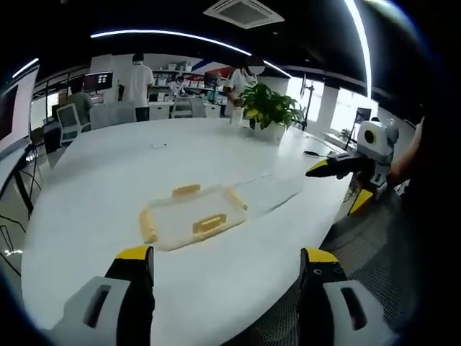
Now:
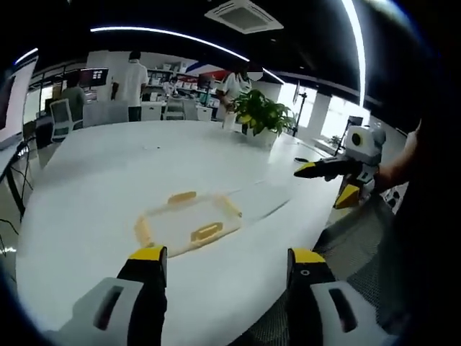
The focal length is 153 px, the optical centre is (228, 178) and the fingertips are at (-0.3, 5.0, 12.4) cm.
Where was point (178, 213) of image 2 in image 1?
[182, 206]
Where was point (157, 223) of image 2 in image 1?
[161, 215]
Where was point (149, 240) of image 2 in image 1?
[152, 232]
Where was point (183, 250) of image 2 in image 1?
[185, 243]
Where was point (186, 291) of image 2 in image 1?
[187, 285]
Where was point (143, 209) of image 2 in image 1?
[147, 202]
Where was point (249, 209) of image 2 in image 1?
[256, 201]
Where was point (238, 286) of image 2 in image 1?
[242, 281]
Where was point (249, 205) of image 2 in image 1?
[256, 197]
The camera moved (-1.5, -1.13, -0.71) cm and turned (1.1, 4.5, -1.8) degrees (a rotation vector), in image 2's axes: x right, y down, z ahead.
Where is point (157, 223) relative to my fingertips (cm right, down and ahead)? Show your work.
Match in image 1: (161, 215)
Lens distortion: too large to triangulate
Depth ≈ 25.1 cm
Right of the camera ≈ -13.0 cm
Down from the camera ≈ 8.2 cm
From the fingertips = (right, down, depth) - fingertips = (-13.0, 8.2, 25.1) - (-0.3, 5.0, 12.4) = (-12.7, 3.2, 12.7) cm
Is that point where the fingertips would close? no
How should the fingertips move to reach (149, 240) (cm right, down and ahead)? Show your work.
Match in image 1: (152, 232)
Lens distortion: too large to triangulate
Depth ≈ 20.6 cm
Right of the camera ≈ -12.5 cm
Down from the camera ≈ 9.9 cm
From the fingertips = (right, down, depth) - fingertips = (-12.5, 9.9, 20.6) - (-0.3, 5.0, 12.4) = (-12.2, 4.9, 8.2) cm
Is that point where the fingertips would close? no
